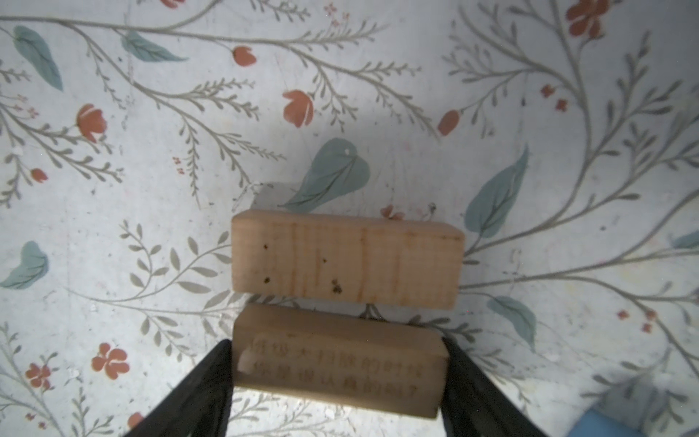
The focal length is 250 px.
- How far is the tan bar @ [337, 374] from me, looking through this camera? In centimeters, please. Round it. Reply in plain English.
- Somewhere near 8 centimeters.
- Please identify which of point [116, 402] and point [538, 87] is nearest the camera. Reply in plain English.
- That would be point [538, 87].
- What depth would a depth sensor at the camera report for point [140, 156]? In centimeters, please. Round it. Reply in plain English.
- The camera is 9 centimeters from point [140, 156].
